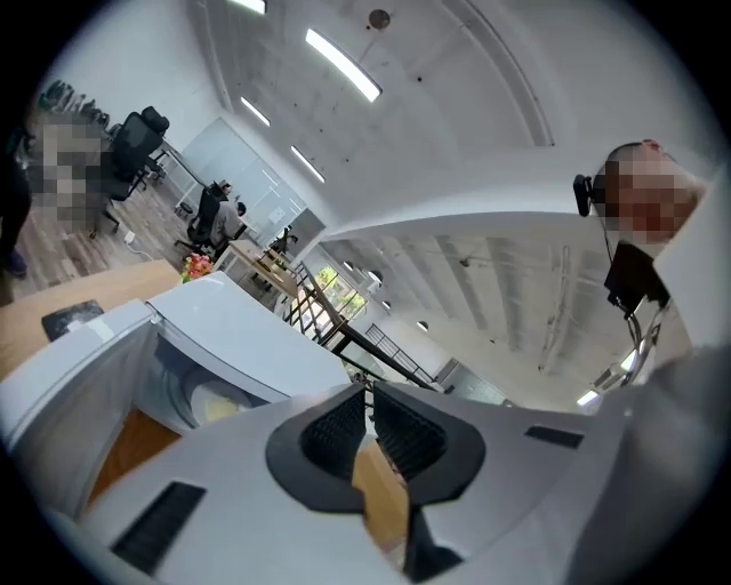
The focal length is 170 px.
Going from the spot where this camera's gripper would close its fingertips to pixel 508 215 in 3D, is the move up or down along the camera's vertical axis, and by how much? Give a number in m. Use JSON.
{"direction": "up", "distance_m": 0.523}

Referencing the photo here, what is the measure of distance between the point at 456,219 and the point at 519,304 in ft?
9.724

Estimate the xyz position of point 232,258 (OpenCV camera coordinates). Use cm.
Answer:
(-207.0, -57.5, 221.8)

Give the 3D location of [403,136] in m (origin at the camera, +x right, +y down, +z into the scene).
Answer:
(0.558, -2.507, 2.110)

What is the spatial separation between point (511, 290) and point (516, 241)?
1134mm

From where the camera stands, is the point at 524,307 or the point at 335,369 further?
the point at 524,307

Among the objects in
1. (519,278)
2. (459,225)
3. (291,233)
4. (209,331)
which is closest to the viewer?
(209,331)

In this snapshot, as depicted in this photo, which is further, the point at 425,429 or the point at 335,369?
the point at 335,369

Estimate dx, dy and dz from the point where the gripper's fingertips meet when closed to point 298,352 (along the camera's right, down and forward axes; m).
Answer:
(-0.168, 0.076, 0.263)

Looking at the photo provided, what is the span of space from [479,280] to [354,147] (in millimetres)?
3864

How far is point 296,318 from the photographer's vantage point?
6.967 ft

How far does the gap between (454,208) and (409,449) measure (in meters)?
1.578

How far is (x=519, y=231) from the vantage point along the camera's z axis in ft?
2.617

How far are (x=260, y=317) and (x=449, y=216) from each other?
136.1 cm

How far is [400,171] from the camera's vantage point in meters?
2.763

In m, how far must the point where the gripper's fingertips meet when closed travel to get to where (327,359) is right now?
0.398

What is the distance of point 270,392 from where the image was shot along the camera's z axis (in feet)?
0.716

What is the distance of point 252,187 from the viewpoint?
362.7cm

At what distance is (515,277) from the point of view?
97.84 inches

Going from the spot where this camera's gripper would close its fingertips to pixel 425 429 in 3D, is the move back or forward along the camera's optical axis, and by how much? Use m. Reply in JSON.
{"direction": "back", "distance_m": 0.048}

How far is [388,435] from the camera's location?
90mm

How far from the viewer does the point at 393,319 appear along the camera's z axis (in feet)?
20.225

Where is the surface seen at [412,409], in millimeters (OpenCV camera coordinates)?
(21, 52, 70)

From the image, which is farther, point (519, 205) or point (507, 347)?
point (507, 347)

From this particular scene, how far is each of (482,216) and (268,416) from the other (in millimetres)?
1314

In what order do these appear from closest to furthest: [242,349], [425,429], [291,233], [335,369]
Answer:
[425,429], [242,349], [335,369], [291,233]

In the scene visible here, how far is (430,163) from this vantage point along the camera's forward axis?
2.211 m
